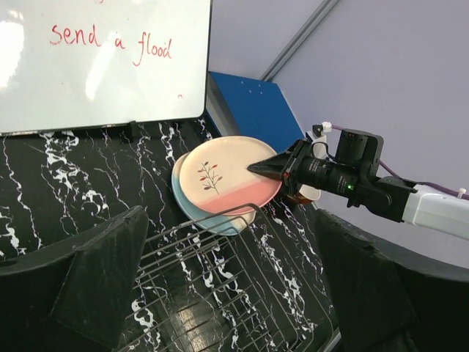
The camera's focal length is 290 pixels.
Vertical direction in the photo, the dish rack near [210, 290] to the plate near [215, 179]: up.
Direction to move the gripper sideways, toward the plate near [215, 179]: left.
